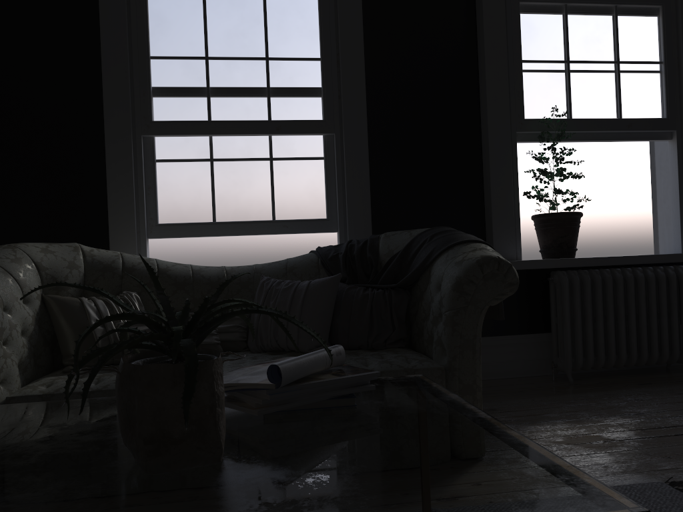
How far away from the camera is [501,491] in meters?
0.89

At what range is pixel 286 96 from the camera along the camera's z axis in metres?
4.30

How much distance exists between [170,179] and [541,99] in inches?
114

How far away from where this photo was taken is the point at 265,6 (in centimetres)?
428

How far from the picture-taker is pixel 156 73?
13.7 ft

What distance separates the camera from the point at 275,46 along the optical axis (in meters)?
4.30

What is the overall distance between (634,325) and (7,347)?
4.06m

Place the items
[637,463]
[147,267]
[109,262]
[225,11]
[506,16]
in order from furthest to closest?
[506,16]
[225,11]
[109,262]
[637,463]
[147,267]

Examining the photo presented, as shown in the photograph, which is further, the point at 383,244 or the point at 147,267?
the point at 383,244

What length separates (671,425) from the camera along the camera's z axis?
3.16m

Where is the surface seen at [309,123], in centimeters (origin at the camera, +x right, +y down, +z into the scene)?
(-23, -105, 430)

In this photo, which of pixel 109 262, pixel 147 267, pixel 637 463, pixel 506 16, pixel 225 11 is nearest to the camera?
pixel 147 267

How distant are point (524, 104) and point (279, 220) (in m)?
2.10

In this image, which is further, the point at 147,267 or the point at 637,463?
the point at 637,463

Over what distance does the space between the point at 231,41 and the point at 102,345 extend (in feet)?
7.83

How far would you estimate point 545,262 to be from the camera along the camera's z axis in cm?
437

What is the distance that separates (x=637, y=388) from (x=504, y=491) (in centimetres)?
367

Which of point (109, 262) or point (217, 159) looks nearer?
point (109, 262)

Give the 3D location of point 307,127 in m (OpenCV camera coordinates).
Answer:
(-0.25, -1.02, 4.30)

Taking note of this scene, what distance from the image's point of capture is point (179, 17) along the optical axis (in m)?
4.19

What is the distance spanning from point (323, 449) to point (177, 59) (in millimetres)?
3736

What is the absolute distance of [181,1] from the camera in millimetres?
4198

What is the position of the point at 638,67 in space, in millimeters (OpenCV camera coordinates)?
(2379, -1603, 4734)
